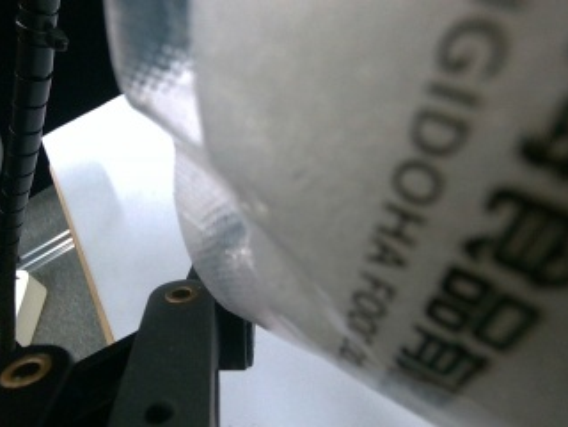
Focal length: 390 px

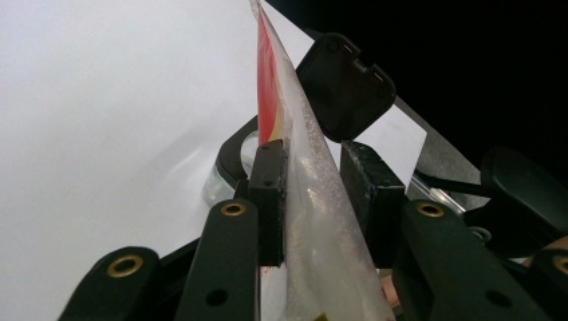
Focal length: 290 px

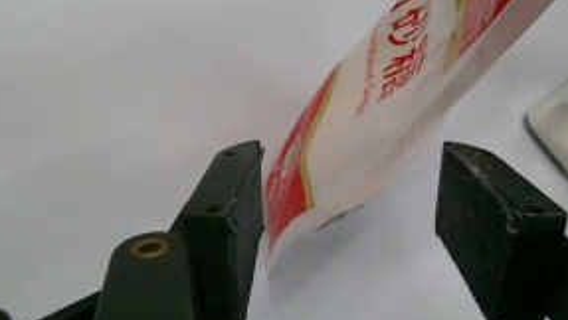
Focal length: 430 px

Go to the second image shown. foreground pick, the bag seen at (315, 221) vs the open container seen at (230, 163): bag
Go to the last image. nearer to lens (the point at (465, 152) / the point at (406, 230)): point at (465, 152)
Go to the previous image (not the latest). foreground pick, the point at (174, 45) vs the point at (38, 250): point at (38, 250)
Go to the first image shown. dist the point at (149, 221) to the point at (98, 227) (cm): 4
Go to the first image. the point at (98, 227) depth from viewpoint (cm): 28
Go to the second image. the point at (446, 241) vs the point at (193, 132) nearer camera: point at (446, 241)
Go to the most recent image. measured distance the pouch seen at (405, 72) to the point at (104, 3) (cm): 19
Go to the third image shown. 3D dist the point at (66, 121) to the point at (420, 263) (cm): 20
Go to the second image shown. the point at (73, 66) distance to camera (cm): 28
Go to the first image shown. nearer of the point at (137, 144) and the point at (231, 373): point at (231, 373)
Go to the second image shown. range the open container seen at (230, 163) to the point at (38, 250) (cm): 16
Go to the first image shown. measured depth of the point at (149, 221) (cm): 27
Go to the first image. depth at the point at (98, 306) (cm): 24
